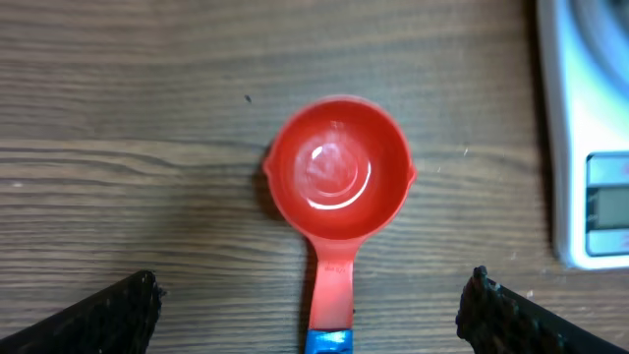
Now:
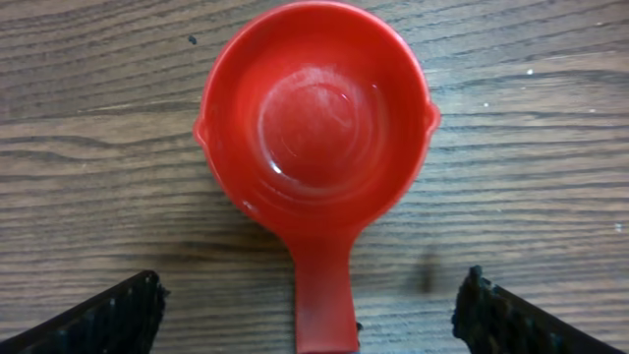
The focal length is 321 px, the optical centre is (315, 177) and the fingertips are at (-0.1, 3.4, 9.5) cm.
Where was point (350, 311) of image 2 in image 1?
[350, 298]
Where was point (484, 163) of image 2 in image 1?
[435, 207]
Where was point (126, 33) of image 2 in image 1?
[198, 87]
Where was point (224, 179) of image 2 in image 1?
[279, 200]
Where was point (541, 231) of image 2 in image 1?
[469, 255]
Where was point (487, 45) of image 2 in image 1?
[441, 131]
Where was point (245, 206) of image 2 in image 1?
[291, 219]
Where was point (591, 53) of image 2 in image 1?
[501, 145]
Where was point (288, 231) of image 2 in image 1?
[316, 238]
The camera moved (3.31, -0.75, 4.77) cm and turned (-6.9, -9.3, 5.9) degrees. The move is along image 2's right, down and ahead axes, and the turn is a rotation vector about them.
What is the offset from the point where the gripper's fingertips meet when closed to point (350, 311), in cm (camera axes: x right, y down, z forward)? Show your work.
Same point in image 1: (350, 298)
Lens distortion: small
Without the rotation = (350, 298) rotated by (6.9, 9.3, -5.9) degrees = (412, 252)
Shift in x = 412 − 350 = 62 px
Pixels from centre = 412 − 315 = 97 px
Depth = (focal length × move right − pixels from centre × move ahead) / shift = (321 × 3.31 − 97 × 4.77) / 62 = (1062.51 − 462.69) / 62 = 599.82 / 62 = 9.7 cm
Right of the camera = (x − centre x) × depth / focal length = (350 − 315) × 9.7 / 321 = 1.1 cm
Down from the camera = (y − centre y) × depth / focal length = (311 − 177) × 9.7 / 321 = 4.0 cm
From the fingertips = (right, down, depth) − fingertips = (1.1, 4.0, 9.7) − (-0.1, 3.4, 9.5) = (1.2, 0.6, 0.2) cm
Would closing now pinch that exact spot? yes
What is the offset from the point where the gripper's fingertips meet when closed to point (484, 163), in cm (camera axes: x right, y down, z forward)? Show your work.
Same point in image 1: (435, 207)
Lens distortion: small
Without the rotation = (435, 207) rotated by (6.9, 9.3, -5.9) degrees = (499, 153)
Shift in x = 499 − 484 = 15 px
Pixels from centre = 499 − 315 = 184 px
Depth = (focal length × move right − pixels from centre × move ahead) / shift = (321 × 3.31 − 184 × 4.77) / 15 = (1062.51 − 877.68) / 15 = 184.83 / 15 = 12.3 cm
Right of the camera = (x − centre x) × depth / focal length = (484 − 315) × 12.3 / 321 = 6.5 cm
Down from the camera = (y − centre y) × depth / focal length = (163 − 177) × 12.3 / 321 = -0.5 cm
From the fingertips = (right, down, depth) − fingertips = (6.5, -0.5, 12.3) − (-0.1, 3.4, 9.5) = (6.6, -3.9, 2.8) cm
Would closing now pinch that exact spot? no
